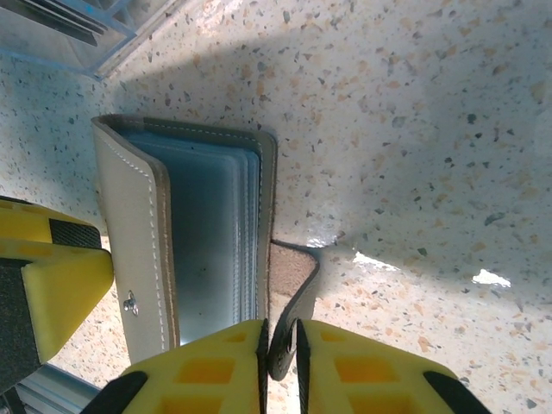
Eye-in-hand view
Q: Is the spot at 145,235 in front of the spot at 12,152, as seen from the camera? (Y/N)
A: Y
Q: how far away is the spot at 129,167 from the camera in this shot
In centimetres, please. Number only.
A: 9.7
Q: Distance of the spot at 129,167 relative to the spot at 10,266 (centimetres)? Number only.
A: 4.6
